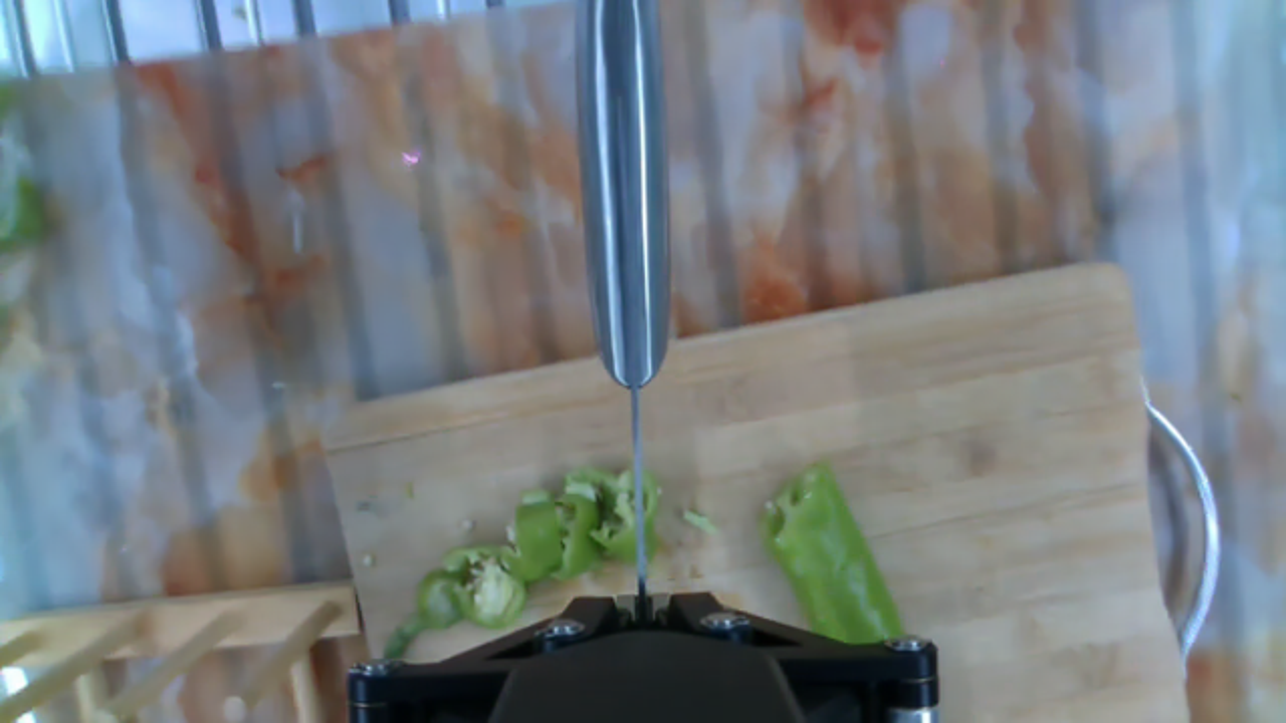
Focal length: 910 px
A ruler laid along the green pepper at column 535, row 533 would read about 35 mm.
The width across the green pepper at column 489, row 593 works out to 29 mm.
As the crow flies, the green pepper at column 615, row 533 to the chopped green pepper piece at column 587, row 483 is 24 mm.
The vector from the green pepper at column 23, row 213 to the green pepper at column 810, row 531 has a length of 351 mm.
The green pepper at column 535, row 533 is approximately 20 mm in width.
